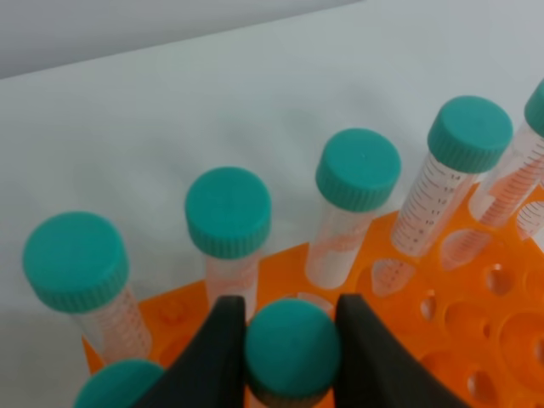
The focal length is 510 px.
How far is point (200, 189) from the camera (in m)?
0.134
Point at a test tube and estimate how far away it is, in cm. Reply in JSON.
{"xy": [74, 257], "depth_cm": 12.0}
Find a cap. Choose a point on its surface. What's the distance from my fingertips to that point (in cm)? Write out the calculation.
Where the fingertips would meet: at (290, 332), depth ≈ 12.4 cm
Cap: at (358, 173), depth ≈ 13.9 cm
Ahead = object depth - fingertip depth = 13.9 - 12.4 = 1.5 cm
Right of the fingertips ≈ 1.9 cm
Down from the fingertips ≈ -3.9 cm
Total distance = √(ahead² + right² + down²) = √(1.5² + 1.9² + (-3.9)²) = 4.6 cm
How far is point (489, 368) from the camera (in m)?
0.181
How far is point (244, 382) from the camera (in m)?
0.111
